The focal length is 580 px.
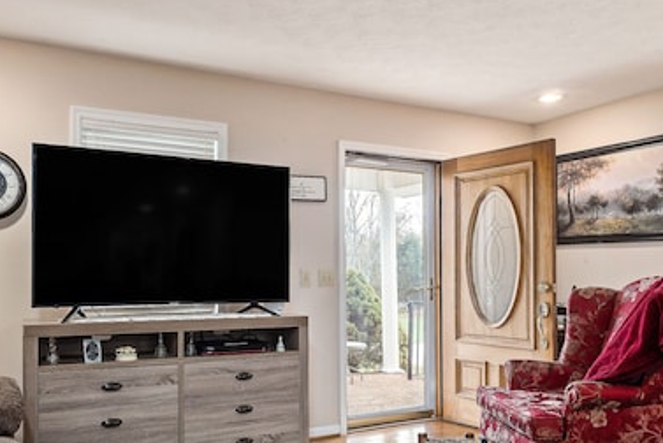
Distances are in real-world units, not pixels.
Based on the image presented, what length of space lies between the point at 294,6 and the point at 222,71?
98 cm

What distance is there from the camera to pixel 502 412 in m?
2.84

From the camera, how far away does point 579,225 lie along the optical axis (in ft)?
15.4

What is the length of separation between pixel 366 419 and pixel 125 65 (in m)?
2.94

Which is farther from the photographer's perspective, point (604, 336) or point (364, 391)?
point (364, 391)

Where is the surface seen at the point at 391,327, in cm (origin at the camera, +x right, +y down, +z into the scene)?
(47, 86, 465)

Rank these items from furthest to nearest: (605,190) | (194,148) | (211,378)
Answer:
(605,190)
(194,148)
(211,378)

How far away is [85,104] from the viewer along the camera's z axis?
10.9 ft

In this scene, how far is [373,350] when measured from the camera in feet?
15.0

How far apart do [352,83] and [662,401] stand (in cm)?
257

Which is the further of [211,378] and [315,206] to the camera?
[315,206]

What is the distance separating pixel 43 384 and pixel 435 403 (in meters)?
3.02

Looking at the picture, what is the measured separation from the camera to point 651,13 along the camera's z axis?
309 cm

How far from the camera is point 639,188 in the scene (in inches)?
171

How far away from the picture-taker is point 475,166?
14.2 ft

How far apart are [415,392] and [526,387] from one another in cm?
158

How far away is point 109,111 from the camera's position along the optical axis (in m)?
3.38

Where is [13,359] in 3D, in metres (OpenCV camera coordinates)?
(-1.73, 0.75, 2.99)

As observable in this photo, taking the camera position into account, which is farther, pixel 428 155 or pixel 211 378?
pixel 428 155

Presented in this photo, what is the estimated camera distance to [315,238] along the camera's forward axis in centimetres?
401

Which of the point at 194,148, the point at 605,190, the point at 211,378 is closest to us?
the point at 211,378

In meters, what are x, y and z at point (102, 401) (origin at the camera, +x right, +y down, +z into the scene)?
(-1.14, 0.90, 2.77)

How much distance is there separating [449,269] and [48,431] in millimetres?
3023
